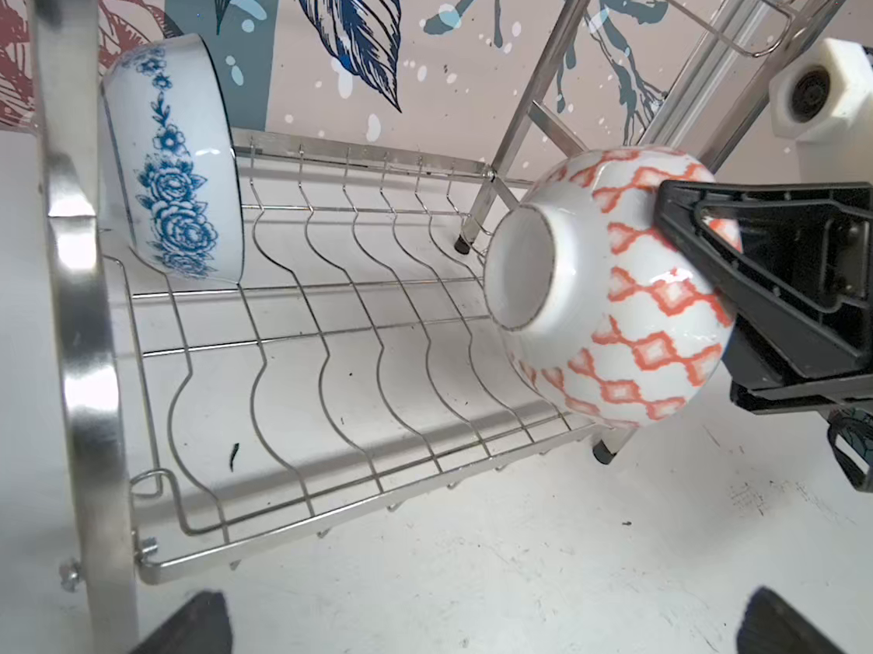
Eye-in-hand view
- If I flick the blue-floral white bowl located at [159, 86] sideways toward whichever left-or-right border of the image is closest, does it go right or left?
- Left.
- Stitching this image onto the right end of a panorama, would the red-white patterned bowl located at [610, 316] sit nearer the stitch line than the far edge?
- No.
